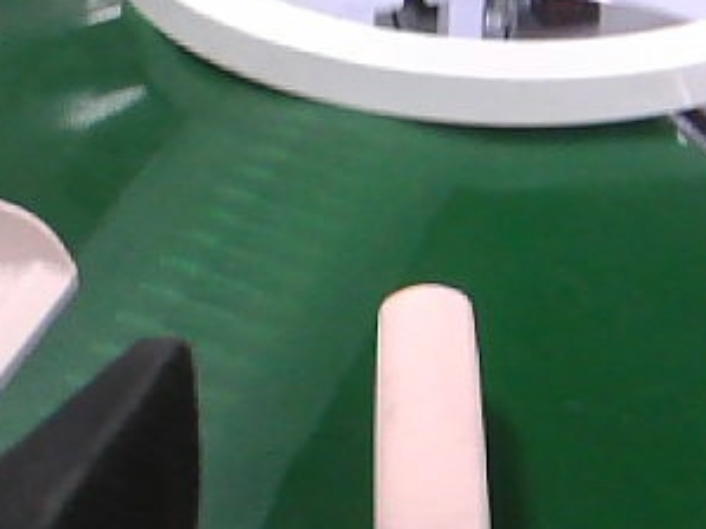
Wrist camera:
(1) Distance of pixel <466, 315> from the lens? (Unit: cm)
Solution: 46.4cm.
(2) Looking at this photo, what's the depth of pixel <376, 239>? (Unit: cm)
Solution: 58.6cm.
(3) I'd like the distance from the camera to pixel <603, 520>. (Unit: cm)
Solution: 45.5cm.
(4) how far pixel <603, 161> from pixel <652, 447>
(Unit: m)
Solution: 0.202m.
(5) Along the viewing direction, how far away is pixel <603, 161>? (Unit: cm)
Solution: 63.4cm.
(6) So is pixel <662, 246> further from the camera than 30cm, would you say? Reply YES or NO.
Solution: YES.
